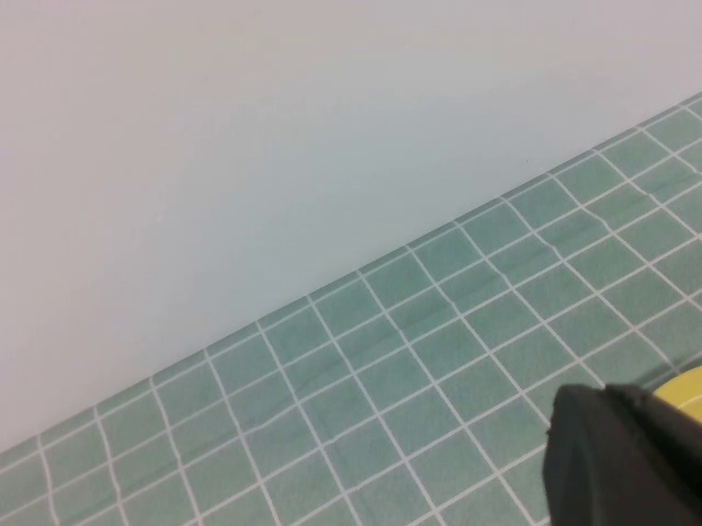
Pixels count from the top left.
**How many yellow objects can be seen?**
One yellow object is partly visible.

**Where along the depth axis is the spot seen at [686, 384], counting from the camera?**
45.8 centimetres

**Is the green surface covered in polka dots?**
No, it is marked with a grid of pale lines.

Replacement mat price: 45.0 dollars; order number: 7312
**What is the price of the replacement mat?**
The replacement mat costs 45.0 dollars.

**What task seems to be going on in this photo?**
The task isn't clear, but the dark gripper-like part may be near or reaching toward a yellow object.

